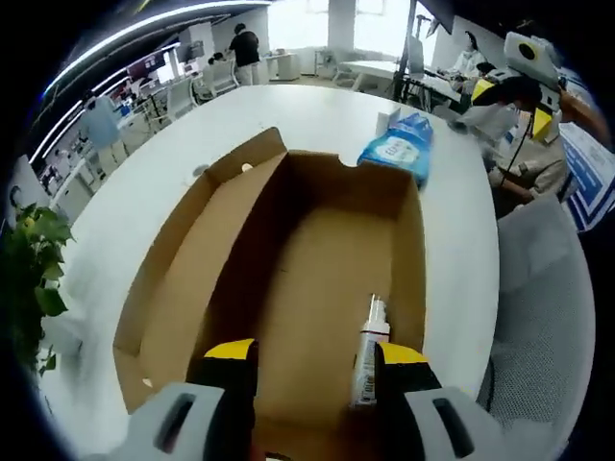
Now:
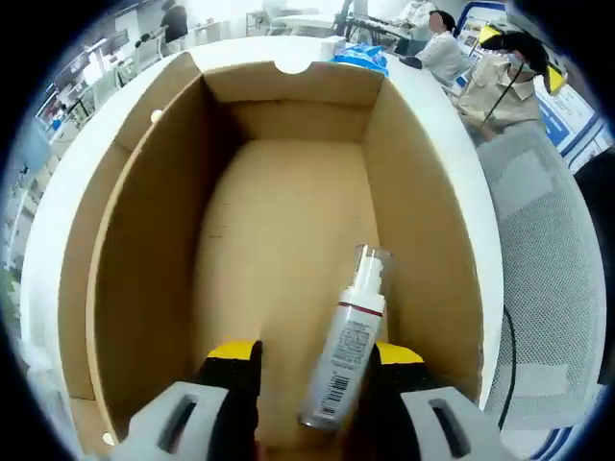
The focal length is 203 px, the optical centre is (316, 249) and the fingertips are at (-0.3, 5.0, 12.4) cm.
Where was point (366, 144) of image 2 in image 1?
[397, 222]
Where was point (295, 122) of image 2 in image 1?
[350, 196]
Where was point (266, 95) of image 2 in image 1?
[330, 175]
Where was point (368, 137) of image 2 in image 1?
[398, 218]
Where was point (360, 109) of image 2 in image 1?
[396, 196]
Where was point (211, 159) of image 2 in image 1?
[287, 212]
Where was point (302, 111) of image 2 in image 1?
[354, 191]
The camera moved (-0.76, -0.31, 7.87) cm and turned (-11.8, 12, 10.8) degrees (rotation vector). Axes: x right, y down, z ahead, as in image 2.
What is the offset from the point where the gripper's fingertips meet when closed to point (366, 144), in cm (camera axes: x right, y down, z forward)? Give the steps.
Same point in image 1: (397, 222)
Lens distortion: too large to triangulate
Depth by eye ≈ 17.1 cm
Right of the camera ≈ 4.8 cm
Down from the camera ≈ -10.0 cm
From the fingertips = (right, down, depth) − fingertips = (4.8, -10.0, 17.1) − (-0.3, 5.0, 12.4) = (5.1, -15.0, 4.7) cm
Is that point where the fingertips would close? no
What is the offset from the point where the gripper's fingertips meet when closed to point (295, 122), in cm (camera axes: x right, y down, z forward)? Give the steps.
Same point in image 1: (350, 196)
Lens distortion: too large to triangulate
Depth by eye ≈ 16.3 cm
Right of the camera ≈ -2.0 cm
Down from the camera ≈ -12.0 cm
From the fingertips = (right, down, depth) − fingertips = (-2.0, -12.0, 16.3) − (-0.3, 5.0, 12.4) = (-1.7, -17.0, 3.9) cm
Is that point where the fingertips would close? no
